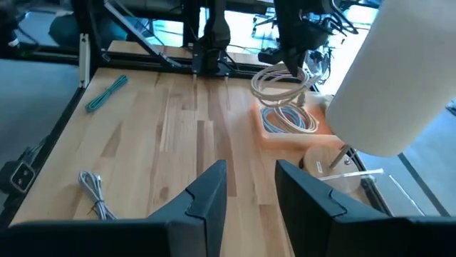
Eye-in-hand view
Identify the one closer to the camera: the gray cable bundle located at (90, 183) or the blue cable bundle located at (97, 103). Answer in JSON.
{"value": "gray cable bundle"}

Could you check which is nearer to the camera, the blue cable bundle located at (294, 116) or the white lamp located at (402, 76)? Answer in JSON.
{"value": "white lamp"}

